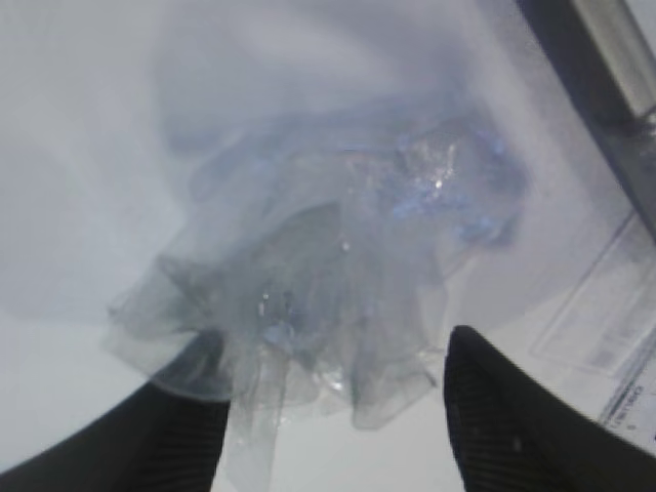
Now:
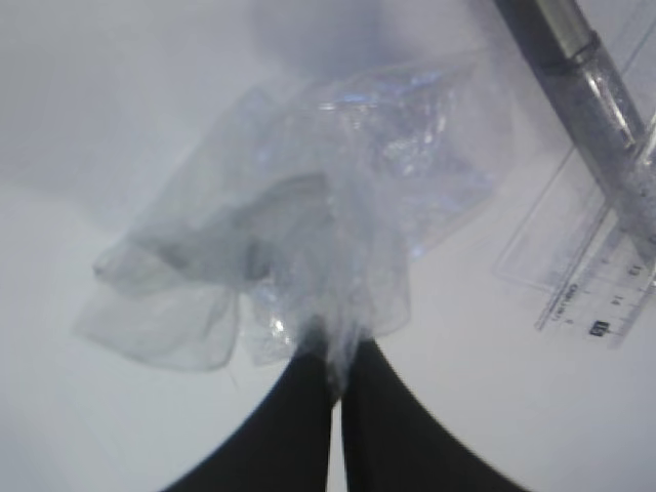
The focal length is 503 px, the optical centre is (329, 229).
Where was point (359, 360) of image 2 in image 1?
on the gripper
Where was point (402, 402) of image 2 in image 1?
on the gripper
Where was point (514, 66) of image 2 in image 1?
[562, 120]
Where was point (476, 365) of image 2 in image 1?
hidden
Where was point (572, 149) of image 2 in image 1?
[632, 215]
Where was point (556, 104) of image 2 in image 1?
[615, 166]
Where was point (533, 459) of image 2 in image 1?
out of view
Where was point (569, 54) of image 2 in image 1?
[639, 112]
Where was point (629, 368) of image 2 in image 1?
out of view
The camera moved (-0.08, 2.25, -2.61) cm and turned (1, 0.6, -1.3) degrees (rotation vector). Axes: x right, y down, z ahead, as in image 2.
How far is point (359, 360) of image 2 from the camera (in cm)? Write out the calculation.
Match in image 1: it moves with the camera, so can't triangulate
Depth by eye ≈ 9.8 cm
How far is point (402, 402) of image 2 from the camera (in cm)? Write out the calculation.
Match in image 1: it moves with the camera, so can't triangulate
Depth by eye ≈ 8.4 cm
